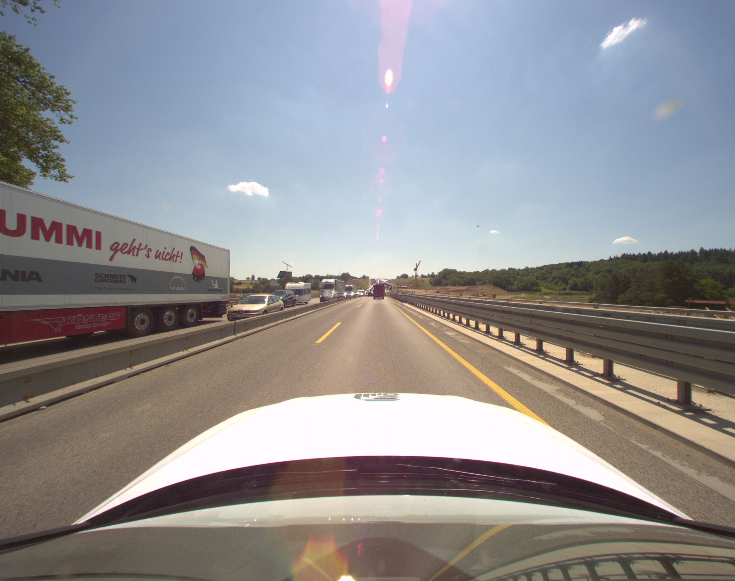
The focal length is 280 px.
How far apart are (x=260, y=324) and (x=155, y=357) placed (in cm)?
516

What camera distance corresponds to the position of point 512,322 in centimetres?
718

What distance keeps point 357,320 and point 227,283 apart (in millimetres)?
7504

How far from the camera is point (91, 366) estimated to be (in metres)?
4.40

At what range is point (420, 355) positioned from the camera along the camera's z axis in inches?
256

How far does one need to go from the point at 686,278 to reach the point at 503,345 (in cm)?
10371

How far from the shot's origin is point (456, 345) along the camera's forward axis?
302 inches

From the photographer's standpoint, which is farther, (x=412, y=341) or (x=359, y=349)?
(x=412, y=341)

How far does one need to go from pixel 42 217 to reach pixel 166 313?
4944mm

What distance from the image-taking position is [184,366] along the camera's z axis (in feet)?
18.7

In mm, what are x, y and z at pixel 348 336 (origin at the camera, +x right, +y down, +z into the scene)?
(-809, 1587, 9379)

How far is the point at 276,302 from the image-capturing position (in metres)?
15.1

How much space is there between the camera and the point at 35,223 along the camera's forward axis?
6.60 metres

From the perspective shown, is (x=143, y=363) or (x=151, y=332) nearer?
(x=143, y=363)

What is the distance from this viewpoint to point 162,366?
5.71 meters

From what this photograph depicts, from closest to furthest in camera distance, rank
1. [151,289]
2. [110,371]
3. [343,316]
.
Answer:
[110,371] → [151,289] → [343,316]

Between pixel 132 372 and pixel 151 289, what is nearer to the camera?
pixel 132 372

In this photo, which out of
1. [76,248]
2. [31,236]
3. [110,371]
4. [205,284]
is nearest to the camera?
[110,371]

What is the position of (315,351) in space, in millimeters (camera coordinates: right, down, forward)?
(-1453, 1587, 7013)

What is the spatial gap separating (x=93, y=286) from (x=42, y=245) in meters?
1.57

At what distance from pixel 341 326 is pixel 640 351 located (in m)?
9.75

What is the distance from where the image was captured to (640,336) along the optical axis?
3.72 metres

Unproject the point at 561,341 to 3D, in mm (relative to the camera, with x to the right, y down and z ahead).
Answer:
(3634, 1010, 5298)
